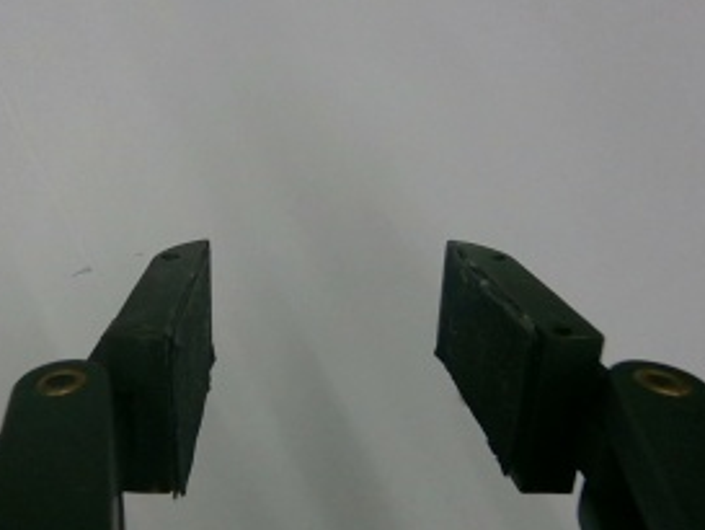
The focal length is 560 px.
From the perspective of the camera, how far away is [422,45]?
235 millimetres

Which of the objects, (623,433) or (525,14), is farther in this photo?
(525,14)

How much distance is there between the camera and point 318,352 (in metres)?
0.187

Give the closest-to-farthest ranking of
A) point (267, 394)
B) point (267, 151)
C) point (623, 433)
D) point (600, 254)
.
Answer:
point (623, 433) < point (267, 394) < point (267, 151) < point (600, 254)

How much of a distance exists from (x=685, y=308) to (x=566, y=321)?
0.185 m

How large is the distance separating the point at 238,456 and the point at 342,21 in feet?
0.559

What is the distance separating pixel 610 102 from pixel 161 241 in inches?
7.81

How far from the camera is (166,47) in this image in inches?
7.94

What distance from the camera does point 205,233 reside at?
7.36 inches

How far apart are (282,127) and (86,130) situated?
70 mm

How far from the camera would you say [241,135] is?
20.1cm

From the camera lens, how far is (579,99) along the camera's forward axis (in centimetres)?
25.0

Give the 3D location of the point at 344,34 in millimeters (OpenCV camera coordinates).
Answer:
(-4, -93, 226)

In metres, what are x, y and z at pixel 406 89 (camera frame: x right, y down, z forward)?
(0.021, -0.070, 0.227)

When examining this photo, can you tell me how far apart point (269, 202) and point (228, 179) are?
0.055ft

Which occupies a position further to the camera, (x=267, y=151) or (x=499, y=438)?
(x=267, y=151)

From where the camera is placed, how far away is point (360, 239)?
203 millimetres

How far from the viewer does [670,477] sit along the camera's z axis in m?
0.058

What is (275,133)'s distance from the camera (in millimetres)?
205

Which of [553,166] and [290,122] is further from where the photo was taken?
[553,166]

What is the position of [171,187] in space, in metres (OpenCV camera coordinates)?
(-0.063, -0.027, 0.188)

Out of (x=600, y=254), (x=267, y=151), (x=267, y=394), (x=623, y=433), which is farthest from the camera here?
(x=600, y=254)

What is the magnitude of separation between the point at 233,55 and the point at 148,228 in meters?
0.077
